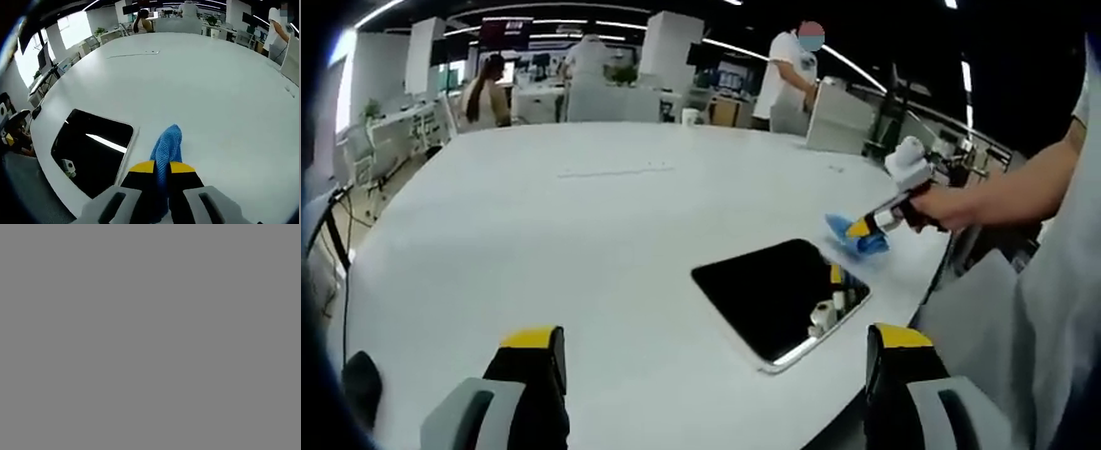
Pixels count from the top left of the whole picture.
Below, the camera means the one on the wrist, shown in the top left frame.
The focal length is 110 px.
Between the spot at (78, 186) and the blue cleaning cloth at (168, 145), which is further from where the shot was taken?

spot at (78, 186)

camera to the spot at (243, 144) distance pls
Report lengths in centimetres. Roughly is fine. Number only.

13

Between the blue cleaning cloth at (168, 145) and the spot at (243, 144), how far is it, in centimetres? Roughly is fine. Number only.

15

Based on this photo, what's the distance between the spot at (152, 72) and the spot at (78, 186), in centimetres? Roughly is fine. Number only.

34

